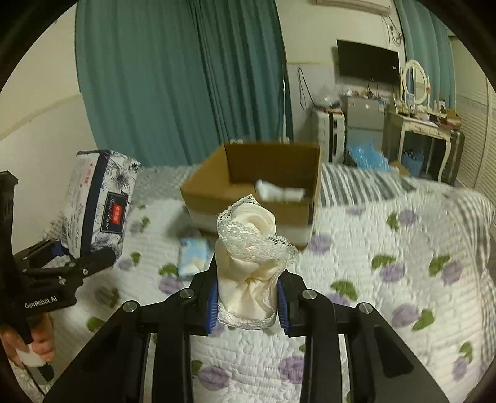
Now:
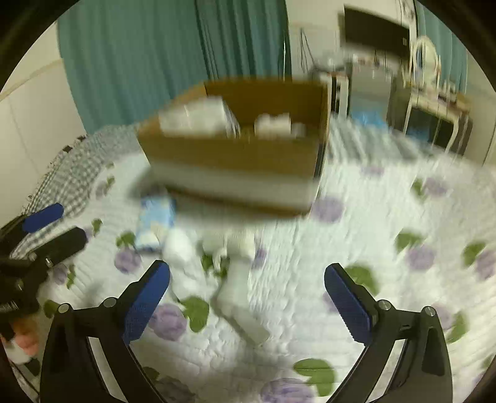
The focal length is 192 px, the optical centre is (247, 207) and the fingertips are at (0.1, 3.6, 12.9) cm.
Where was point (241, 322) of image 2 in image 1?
[264, 320]
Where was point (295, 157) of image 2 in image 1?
[295, 213]
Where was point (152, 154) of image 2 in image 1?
[192, 206]
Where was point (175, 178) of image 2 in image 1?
[209, 224]
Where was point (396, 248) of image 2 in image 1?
[372, 267]
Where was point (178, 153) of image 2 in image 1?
[214, 208]
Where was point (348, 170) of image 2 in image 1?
[336, 212]
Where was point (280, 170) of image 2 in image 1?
[285, 221]
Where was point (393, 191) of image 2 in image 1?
[372, 225]
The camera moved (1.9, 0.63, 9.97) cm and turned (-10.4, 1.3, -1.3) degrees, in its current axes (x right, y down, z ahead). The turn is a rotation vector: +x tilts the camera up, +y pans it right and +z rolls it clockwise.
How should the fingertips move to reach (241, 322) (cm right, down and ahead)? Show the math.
Match in image 1: (264, 320)
Lens distortion: too large to triangulate
Depth by eye ≈ 15.0 cm
Right of the camera ≈ -0.5 cm
Down from the camera ≈ 10.4 cm
Offset = (right, down, depth) − fingertips = (-0.5, 10.4, 15.0) − (0.1, 3.6, 12.9) = (-0.6, 6.8, 2.1) cm
Would the fingertips close on that exact spot? no
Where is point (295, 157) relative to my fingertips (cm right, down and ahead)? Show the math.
Match in image 1: (295, 213)
Lens distortion: too large to triangulate
Depth by eye ≈ 15.8 cm
Right of the camera ≈ 4.2 cm
Down from the camera ≈ -4.4 cm
Offset = (right, down, depth) − fingertips = (4.2, -4.4, 15.8) − (0.1, 3.6, 12.9) = (4.1, -8.0, 2.9) cm
Would the fingertips close on that exact spot? no
